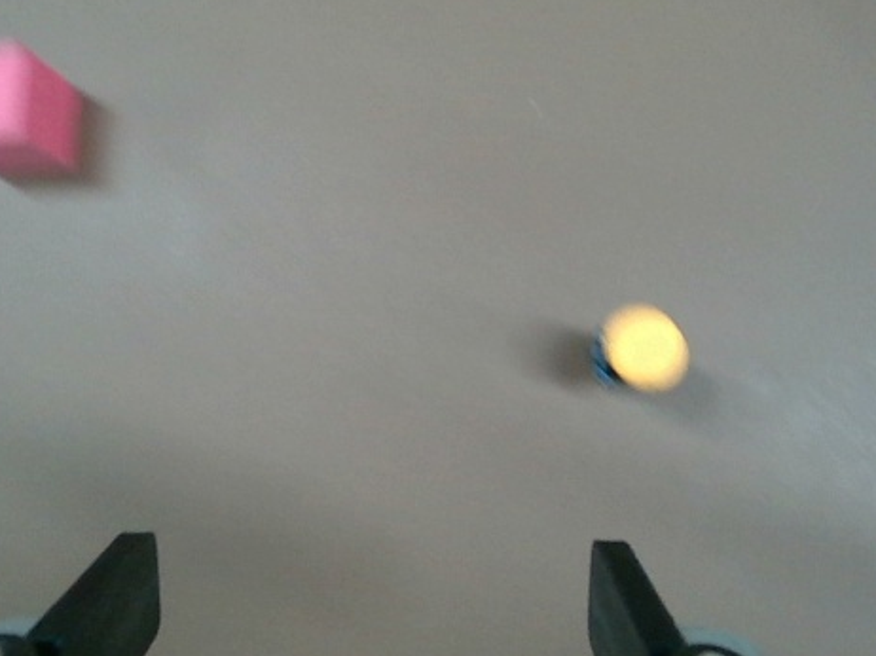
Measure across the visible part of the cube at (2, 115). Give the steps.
Real span ~ 8.8 cm
Endpoints: (2, 40), (2, 173)
Span in pixels = 173 - 40 = 133 px
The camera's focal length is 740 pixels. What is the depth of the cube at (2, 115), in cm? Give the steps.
Distance = focal length * real span / span in pixels = 740 * 8.8 / 133 = 49.0 cm
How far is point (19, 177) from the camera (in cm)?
50.4
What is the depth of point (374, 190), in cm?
47.4
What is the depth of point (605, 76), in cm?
46.9
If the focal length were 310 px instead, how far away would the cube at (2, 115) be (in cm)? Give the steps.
Distance = focal length * real span / span in pixels = 310 * 8.8 / 133 = 20.5 cm
